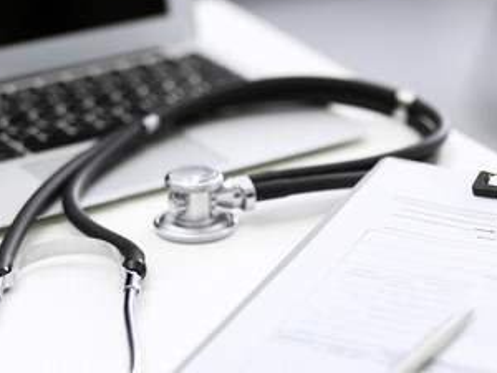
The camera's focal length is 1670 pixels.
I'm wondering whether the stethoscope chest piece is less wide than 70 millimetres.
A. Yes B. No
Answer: A
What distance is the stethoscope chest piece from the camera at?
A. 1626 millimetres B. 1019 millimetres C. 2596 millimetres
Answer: B
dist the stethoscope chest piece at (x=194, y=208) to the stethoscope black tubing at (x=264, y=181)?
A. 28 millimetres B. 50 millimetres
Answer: B
